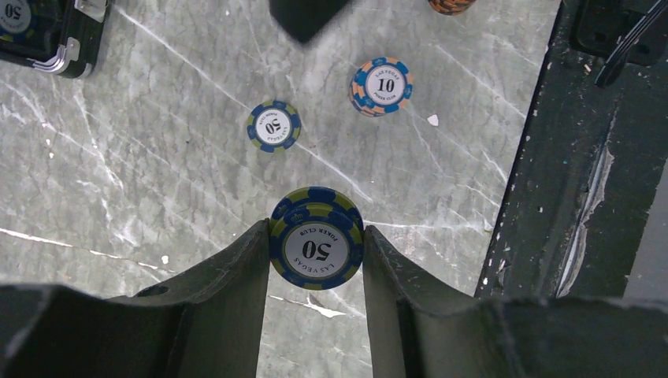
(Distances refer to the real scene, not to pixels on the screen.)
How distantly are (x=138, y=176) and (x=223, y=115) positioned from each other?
85 millimetres

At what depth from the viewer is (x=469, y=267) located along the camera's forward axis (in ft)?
0.92

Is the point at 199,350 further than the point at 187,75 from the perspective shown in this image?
No

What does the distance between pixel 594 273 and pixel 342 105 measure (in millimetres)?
249

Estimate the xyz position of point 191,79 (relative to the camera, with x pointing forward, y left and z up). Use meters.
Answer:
(0.266, 0.112, 0.087)

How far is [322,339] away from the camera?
0.931ft

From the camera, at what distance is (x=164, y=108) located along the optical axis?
10.52 inches

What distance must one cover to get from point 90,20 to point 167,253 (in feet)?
0.59

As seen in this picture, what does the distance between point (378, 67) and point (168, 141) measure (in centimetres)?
17.2

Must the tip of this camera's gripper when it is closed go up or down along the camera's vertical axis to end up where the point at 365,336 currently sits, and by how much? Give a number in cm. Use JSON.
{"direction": "down", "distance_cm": 10.5}

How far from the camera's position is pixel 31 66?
0.747 ft

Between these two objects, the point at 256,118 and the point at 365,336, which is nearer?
the point at 256,118

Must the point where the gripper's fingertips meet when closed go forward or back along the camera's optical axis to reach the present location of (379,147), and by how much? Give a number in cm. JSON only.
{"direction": "forward", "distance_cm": 12.3}

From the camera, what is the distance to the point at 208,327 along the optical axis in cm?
6.9

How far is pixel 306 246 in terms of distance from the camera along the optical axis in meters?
0.14

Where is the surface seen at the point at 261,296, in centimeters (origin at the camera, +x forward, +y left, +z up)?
(11.8, 2.5, -3.7)

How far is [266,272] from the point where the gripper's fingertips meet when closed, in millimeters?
32

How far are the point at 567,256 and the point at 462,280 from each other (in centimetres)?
8.9

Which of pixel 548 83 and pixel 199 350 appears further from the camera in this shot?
pixel 548 83

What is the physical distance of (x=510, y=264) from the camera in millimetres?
280

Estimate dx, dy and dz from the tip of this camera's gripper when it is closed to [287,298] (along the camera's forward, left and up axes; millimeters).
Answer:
(131, 31, -71)

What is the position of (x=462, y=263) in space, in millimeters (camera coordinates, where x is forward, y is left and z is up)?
(281, -107, -60)

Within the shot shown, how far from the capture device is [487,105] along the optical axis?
27.1 cm

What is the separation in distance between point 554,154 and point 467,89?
3.52 inches

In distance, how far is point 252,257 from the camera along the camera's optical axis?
4.16 inches
